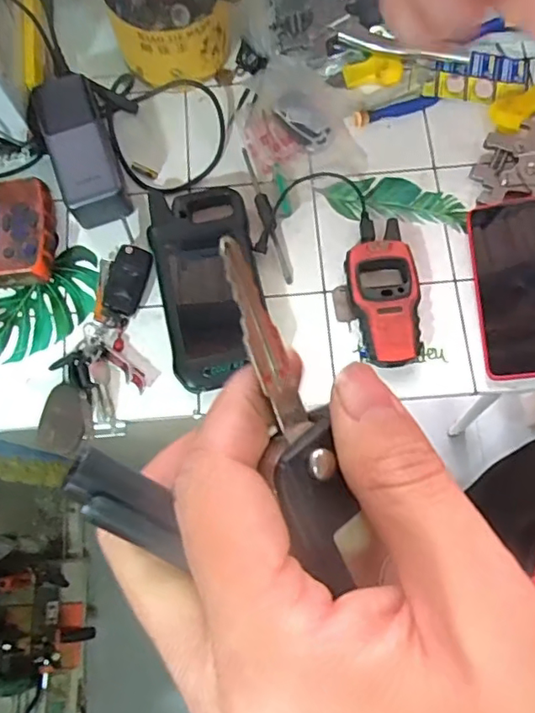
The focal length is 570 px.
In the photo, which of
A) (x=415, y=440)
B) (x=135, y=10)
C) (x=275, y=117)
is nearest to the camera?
(x=415, y=440)

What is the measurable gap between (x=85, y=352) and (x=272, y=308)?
16.8 cm

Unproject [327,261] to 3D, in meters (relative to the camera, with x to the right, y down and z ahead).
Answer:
(0.055, -0.087, 0.518)

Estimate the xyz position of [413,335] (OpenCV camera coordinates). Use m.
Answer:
(0.122, -0.017, 0.474)

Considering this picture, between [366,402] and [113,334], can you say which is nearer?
[366,402]

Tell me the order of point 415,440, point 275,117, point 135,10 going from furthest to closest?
point 275,117 > point 135,10 > point 415,440

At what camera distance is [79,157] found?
1.629 feet

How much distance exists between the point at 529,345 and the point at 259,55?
432 millimetres

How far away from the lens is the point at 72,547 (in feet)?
3.61

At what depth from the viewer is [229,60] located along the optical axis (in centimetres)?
56.5

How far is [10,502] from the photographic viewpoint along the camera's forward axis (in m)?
1.11

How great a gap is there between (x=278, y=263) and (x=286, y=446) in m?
0.41

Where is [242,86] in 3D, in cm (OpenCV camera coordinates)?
(-2.4, -26.3, 55.1)

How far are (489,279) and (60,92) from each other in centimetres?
49.2

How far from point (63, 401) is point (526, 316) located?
51.0 centimetres

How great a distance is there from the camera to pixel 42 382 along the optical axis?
49.2 centimetres

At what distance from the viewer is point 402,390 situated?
48.6 centimetres

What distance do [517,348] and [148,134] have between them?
471 millimetres

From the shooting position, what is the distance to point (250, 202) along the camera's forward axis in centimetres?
52.2

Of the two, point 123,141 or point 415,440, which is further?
point 123,141

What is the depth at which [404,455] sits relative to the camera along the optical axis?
0.355ft

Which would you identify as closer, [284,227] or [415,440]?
[415,440]

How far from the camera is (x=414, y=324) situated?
0.48 meters
